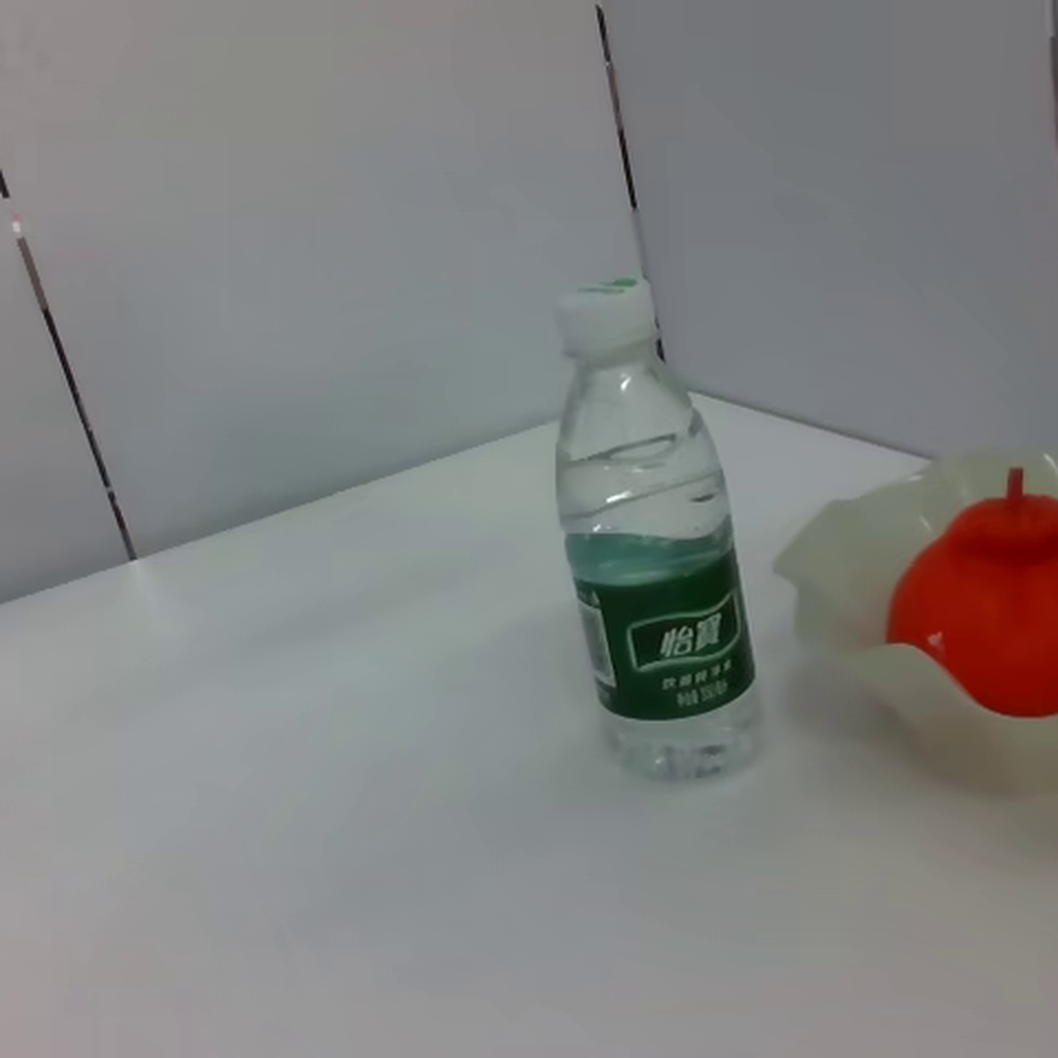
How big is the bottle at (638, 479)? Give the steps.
Real size ≈ 18.2 cm
Edge pixels: (603, 285), (693, 777)
Size in pixels = √((693 - 603)² + (777 - 285)²) = 500 px
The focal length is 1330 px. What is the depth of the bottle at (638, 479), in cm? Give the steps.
Distance from the camera = focal length × real size / size in pixels = 1330 × 18.2 / 500 = 48.4 cm
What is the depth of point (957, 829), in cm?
43.4
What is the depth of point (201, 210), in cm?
86.1
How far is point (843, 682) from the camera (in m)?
0.54
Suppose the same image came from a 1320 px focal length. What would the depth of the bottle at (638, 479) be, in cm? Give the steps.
Distance from the camera = focal length × real size / size in pixels = 1320 × 18.2 / 500 = 48.0 cm
